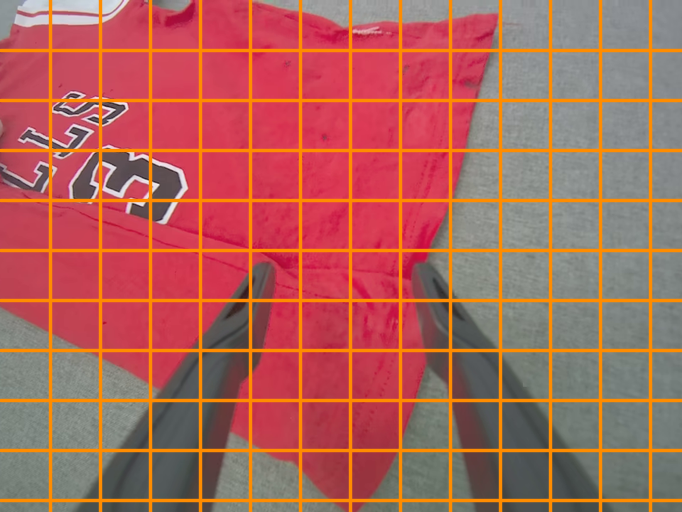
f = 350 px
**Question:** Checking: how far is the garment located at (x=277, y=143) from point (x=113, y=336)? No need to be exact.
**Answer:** 13 centimeters

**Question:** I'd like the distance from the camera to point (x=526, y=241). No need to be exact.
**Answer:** 16 centimeters

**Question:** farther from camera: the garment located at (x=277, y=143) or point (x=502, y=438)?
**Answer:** the garment located at (x=277, y=143)

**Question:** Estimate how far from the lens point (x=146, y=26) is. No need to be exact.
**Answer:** 27 centimeters

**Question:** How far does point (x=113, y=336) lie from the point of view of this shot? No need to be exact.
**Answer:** 17 centimeters

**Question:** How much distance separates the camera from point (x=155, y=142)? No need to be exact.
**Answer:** 21 centimeters

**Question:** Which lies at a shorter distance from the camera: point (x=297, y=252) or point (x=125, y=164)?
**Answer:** point (x=297, y=252)

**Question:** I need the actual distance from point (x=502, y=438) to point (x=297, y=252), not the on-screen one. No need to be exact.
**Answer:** 13 centimeters

